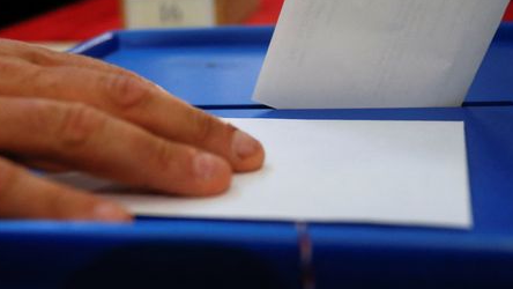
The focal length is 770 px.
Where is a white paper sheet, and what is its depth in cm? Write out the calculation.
Location: (334, 177)
Edge pixels: (60, 180), (466, 167)
Size in pixels = √((466 − 60)² + (180 − 167)²) = 406 px
Actual size ≈ 18.9 cm
Depth = focal length × actual size ÷ size in pixels = 770 × 18.9 ÷ 406 = 35.8 cm
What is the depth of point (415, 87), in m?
0.450
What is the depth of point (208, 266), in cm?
30.2
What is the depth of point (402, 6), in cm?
44.0
